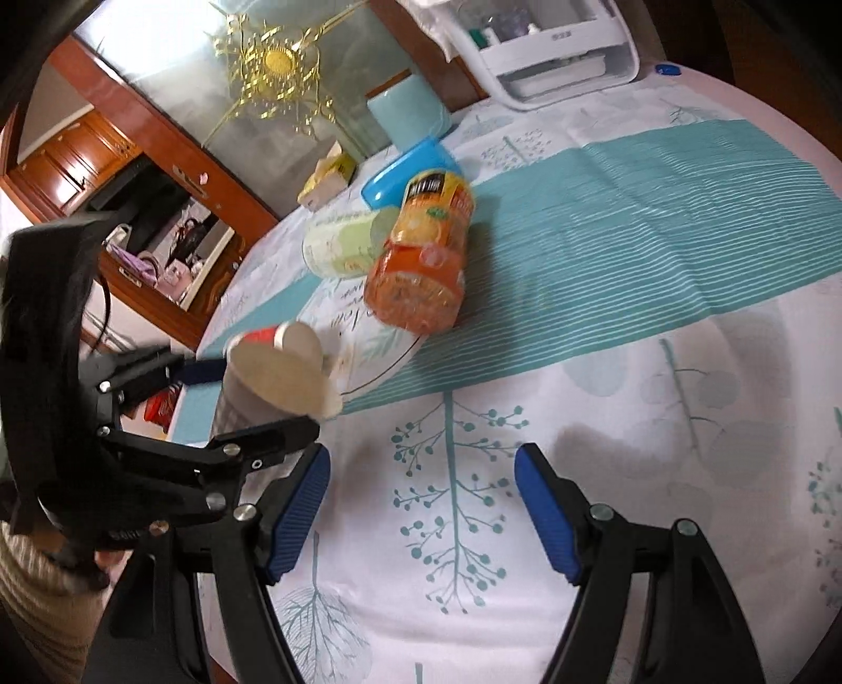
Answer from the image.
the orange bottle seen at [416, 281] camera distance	179mm
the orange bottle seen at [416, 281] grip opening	52mm
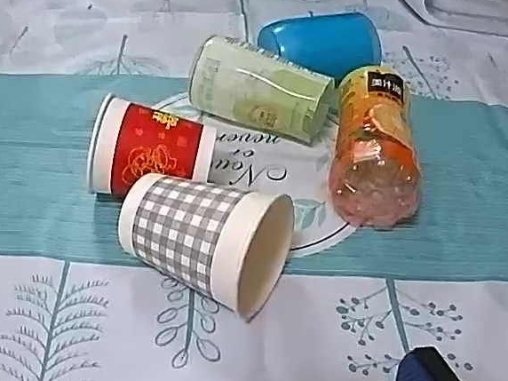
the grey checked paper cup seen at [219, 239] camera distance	281mm
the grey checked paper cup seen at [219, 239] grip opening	58mm
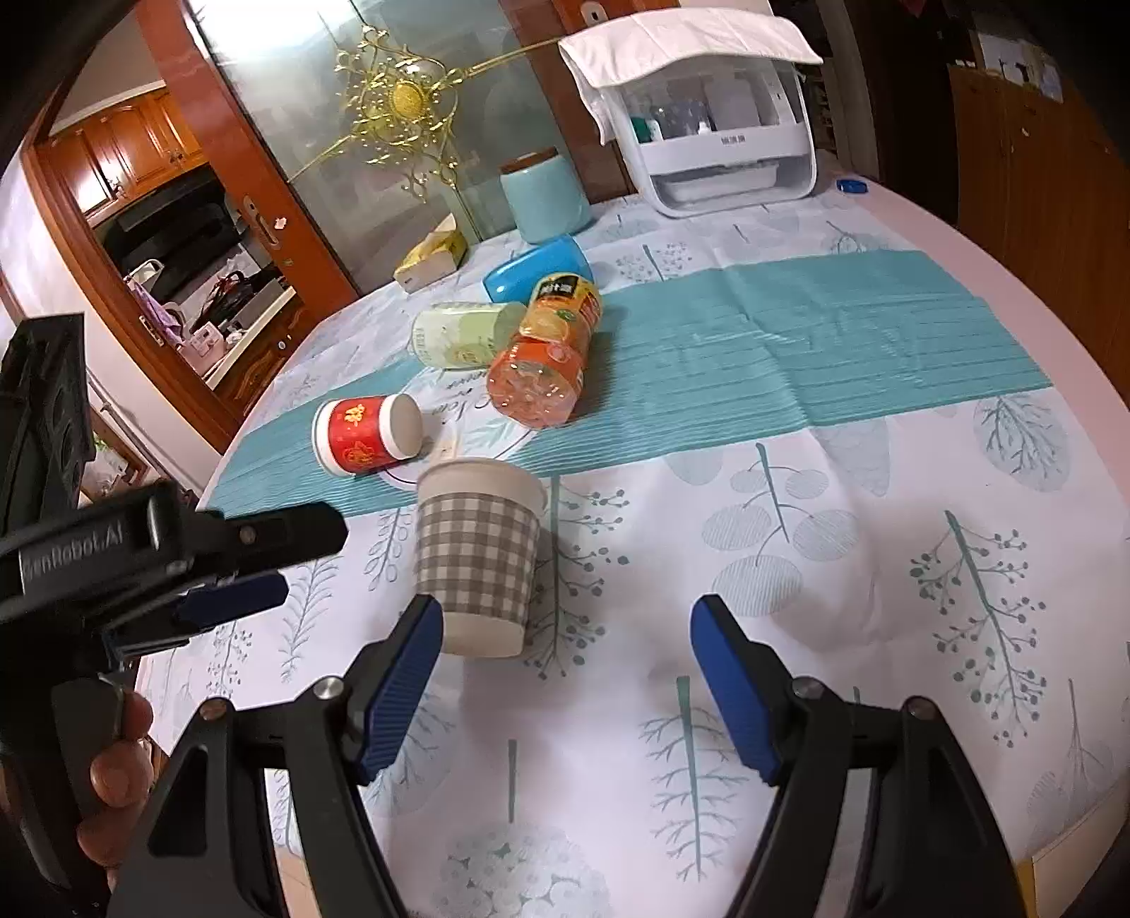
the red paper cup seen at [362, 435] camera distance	309mm
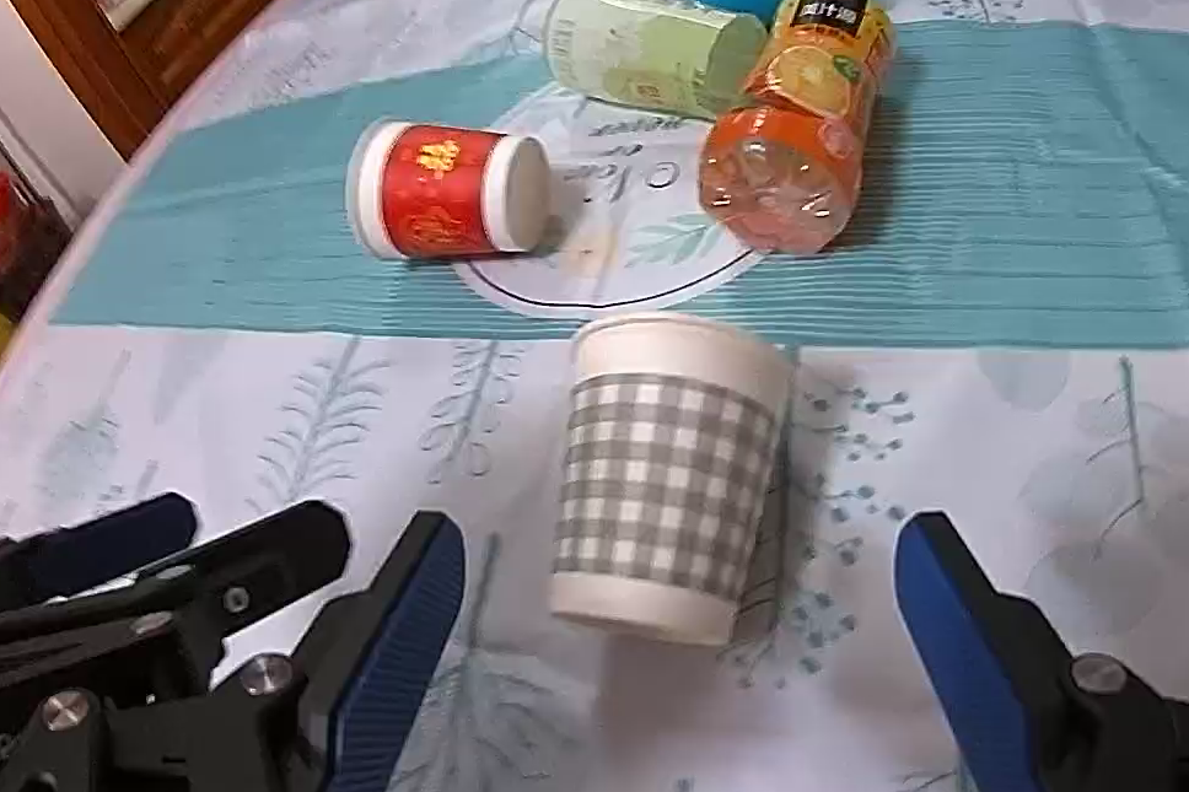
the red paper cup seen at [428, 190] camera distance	313mm
